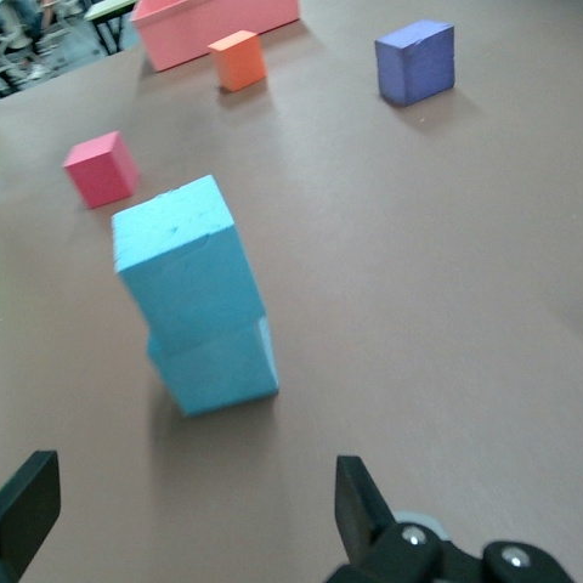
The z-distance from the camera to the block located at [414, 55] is 468 mm.
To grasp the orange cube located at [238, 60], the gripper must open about 71 mm.
